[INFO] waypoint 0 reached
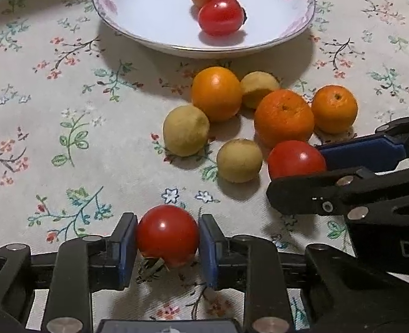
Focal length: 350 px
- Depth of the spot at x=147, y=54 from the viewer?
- 0.255 m
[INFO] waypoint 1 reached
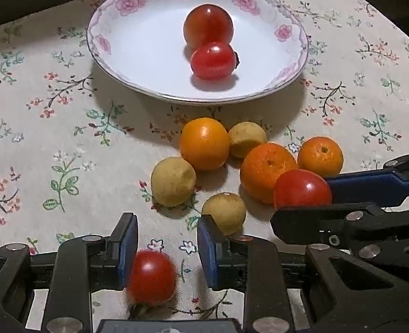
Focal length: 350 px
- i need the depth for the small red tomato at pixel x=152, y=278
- 0.158 m
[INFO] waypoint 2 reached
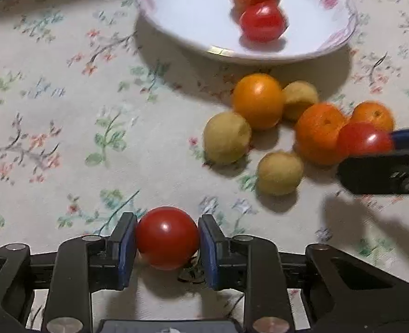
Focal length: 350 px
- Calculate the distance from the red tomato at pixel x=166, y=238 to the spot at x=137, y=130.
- 0.090 m
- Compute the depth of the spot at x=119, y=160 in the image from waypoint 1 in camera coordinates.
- 0.230 m
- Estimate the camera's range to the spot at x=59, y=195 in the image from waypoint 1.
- 0.207 m
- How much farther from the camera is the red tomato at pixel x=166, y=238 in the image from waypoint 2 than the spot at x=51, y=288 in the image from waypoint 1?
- 0.071 m
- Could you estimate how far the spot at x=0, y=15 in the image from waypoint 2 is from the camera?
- 0.271 m
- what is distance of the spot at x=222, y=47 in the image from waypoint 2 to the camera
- 0.250 m
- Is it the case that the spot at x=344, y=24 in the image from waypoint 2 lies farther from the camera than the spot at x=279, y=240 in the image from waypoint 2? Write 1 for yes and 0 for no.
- 1
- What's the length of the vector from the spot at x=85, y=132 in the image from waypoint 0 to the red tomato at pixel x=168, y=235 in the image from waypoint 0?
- 0.102 m
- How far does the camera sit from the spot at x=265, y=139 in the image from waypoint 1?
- 0.230 m
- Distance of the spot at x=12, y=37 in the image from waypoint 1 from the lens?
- 0.296 m
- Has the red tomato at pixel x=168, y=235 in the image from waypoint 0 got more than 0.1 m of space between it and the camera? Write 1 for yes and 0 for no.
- 1
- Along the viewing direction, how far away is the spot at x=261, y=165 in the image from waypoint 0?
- 0.192 m
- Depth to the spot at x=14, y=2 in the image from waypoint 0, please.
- 0.288 m
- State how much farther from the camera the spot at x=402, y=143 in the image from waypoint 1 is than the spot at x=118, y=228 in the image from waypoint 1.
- 0.130 m
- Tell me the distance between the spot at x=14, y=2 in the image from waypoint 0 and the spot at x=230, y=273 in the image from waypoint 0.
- 0.334 m
